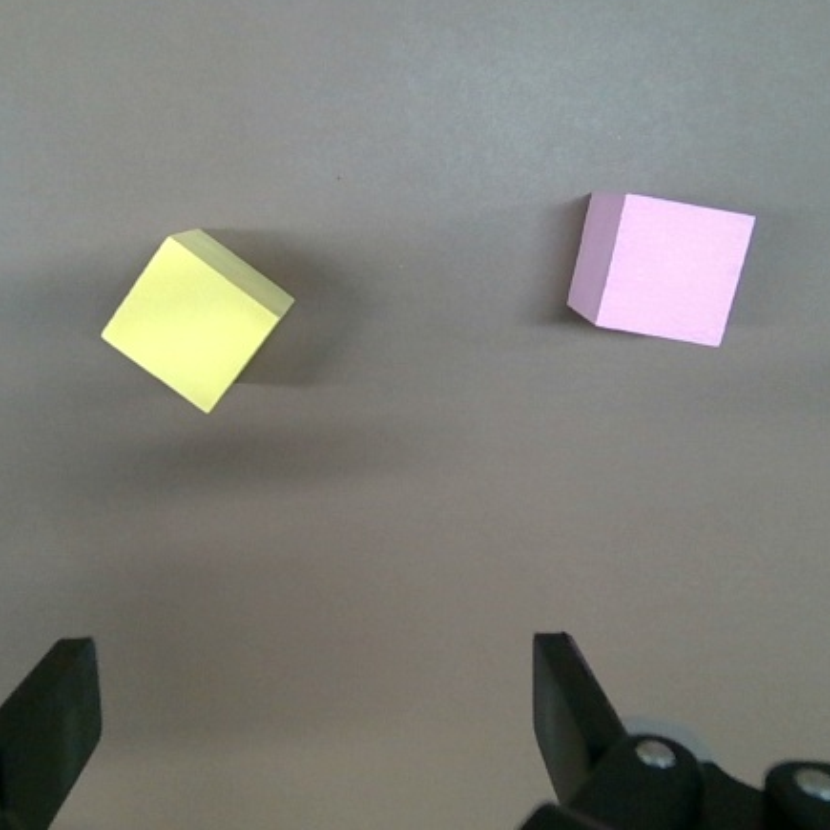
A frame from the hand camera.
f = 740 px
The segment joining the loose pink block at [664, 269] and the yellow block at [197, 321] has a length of 21 cm.
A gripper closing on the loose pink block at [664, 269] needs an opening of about 8 cm.
